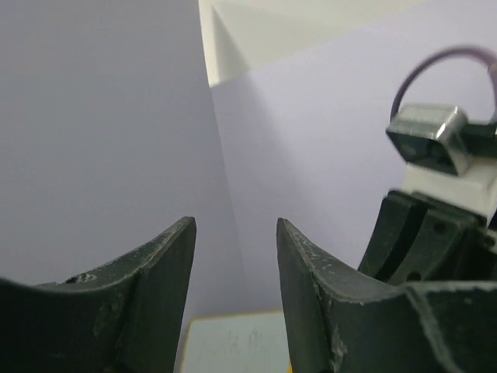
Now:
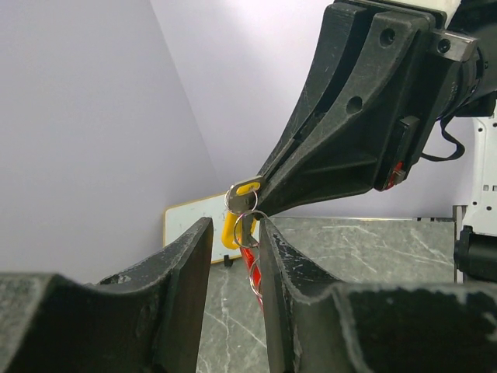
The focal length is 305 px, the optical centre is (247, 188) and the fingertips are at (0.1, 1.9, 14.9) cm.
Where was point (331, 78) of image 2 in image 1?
[389, 252]
